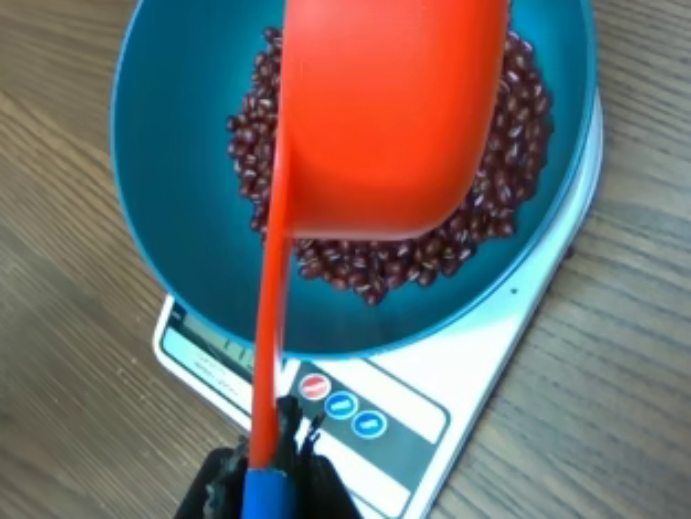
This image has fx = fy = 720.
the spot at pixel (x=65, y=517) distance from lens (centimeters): 39
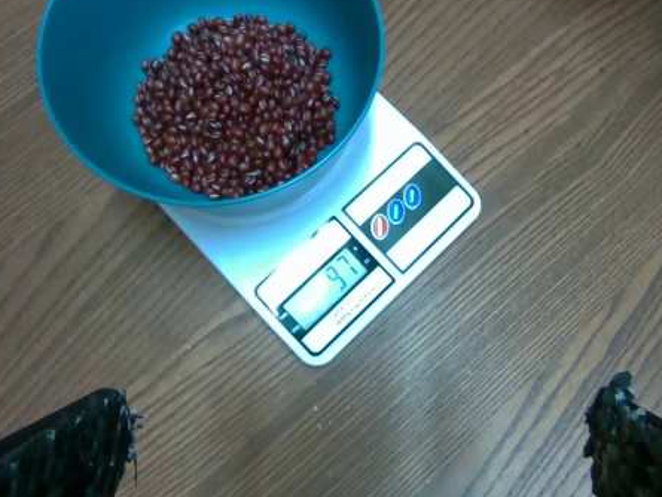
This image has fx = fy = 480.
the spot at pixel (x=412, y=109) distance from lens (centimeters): 34
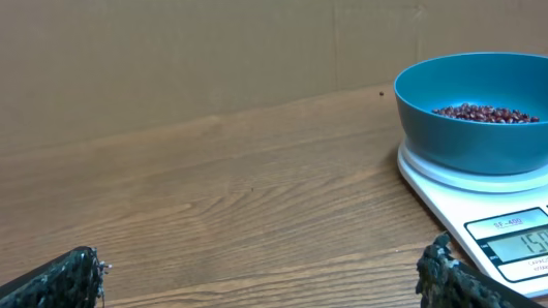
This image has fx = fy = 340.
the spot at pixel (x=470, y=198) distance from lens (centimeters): 30
